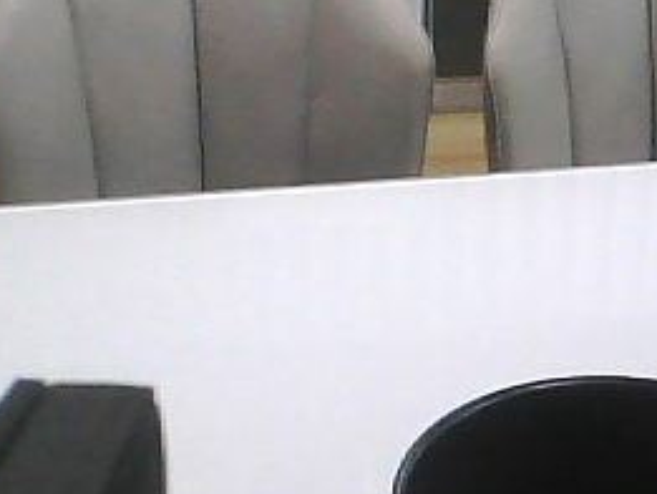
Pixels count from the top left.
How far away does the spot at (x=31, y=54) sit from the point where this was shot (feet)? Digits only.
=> 4.1
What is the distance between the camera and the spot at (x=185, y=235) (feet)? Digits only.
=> 2.9
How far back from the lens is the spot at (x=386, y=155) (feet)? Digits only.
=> 4.4
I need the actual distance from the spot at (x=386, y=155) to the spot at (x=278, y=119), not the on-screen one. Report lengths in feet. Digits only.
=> 0.4
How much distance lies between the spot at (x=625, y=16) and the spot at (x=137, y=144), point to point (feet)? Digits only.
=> 1.9
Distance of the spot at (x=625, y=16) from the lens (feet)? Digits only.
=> 4.6
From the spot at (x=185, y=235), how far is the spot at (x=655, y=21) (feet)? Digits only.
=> 2.5
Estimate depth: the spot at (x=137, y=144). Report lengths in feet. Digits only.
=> 4.4
